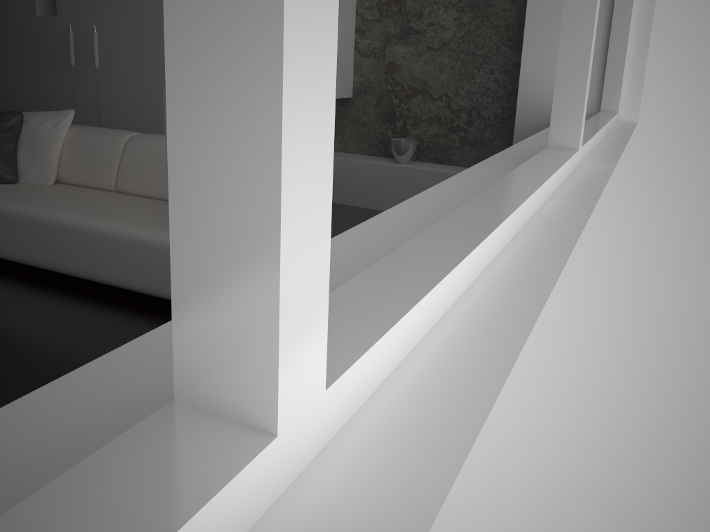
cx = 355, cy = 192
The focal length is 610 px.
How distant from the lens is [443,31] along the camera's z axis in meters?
4.75

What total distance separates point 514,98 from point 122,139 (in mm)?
2788

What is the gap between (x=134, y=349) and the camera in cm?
75

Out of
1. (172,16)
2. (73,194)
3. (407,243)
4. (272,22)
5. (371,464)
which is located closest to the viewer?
(272,22)

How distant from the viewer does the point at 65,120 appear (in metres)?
3.83

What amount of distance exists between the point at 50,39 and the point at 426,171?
4.28 metres

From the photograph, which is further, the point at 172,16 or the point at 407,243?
the point at 407,243

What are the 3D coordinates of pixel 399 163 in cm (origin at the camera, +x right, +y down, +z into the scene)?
(35, -24, 491)

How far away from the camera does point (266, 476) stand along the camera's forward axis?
0.49 m

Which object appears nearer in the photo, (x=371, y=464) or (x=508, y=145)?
(x=371, y=464)

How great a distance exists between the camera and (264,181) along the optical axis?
0.46 meters

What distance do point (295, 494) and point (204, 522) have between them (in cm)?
11

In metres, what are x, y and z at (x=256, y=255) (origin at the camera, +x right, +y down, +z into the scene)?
(-0.08, 0.05, 0.47)

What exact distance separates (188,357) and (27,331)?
2524 mm

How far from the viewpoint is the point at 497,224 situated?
1161 millimetres

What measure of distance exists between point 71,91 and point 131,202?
11.6 feet

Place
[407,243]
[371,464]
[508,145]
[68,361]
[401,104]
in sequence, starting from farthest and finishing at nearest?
[401,104] → [508,145] → [68,361] → [407,243] → [371,464]

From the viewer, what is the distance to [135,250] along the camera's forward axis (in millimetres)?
2887

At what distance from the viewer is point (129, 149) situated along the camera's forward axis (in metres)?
3.63

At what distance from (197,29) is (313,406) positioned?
1.11 feet

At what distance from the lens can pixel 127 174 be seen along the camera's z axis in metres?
3.60

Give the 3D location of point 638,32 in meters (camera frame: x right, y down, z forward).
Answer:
(1.82, -1.03, 3.90)
